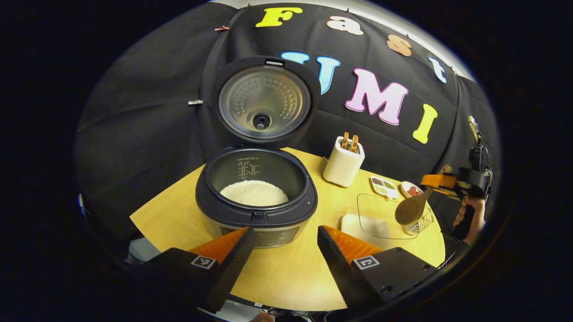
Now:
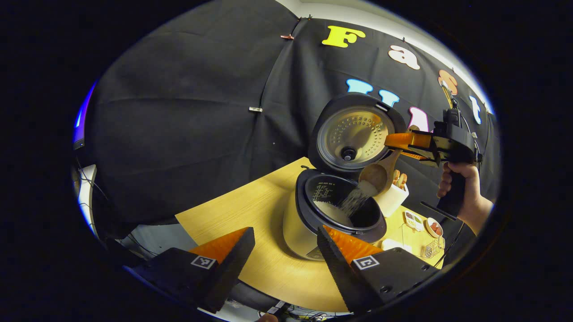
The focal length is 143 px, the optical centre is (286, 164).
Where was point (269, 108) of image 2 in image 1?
[209, 98]
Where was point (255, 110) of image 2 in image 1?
[195, 103]
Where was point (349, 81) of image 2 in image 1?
[283, 55]
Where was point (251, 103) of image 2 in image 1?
[190, 98]
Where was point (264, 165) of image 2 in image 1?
hidden
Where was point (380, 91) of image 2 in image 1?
[318, 58]
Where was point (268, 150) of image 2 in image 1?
[217, 138]
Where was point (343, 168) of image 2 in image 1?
[263, 139]
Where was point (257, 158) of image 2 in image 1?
[208, 149]
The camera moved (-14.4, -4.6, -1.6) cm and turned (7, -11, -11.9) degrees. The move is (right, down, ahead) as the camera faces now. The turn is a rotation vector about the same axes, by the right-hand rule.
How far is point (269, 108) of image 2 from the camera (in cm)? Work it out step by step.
Match in image 1: (209, 98)
Lens distortion: too large to triangulate
Estimated depth ≈ 92.0 cm
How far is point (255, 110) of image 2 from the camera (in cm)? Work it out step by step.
Match in image 1: (195, 103)
Lens distortion: too large to triangulate
Estimated depth ≈ 87.8 cm
